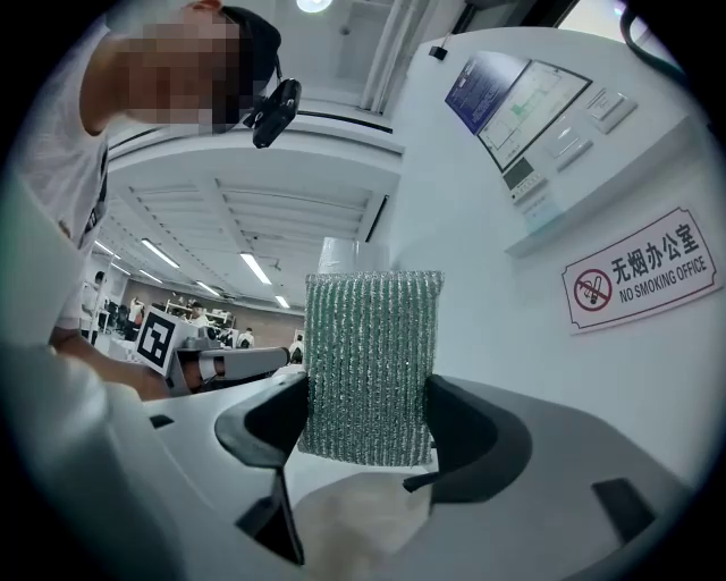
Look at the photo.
1. Say the depth of the scrubber at pixel (372, 365). Use centimeters. Answer in JSON.
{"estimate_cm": 8.6}
2. If I drew a straight line from the scrubber at pixel (372, 365) to pixel (464, 376), how long would it be (centimeters)? Answer in JSON.
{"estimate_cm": 41.5}
3. I'd like the distance from the camera to pixel (413, 434). Use centimeters. Answer in JSON.
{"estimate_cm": 7.8}
4. What distance is there between pixel (374, 402) and pixel (212, 304) (centimeters)? Answer in JSON.
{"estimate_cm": 697.4}
5. how far away is pixel (483, 380) from the camera in this shot
Use centimeters. Answer in JSON.
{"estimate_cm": 31.2}
6. When you look at this photo, can you tell me which of the two, pixel (374, 402) or pixel (321, 137), is positioned farther away from the camera that took it? Answer in JSON.
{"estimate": "pixel (321, 137)"}
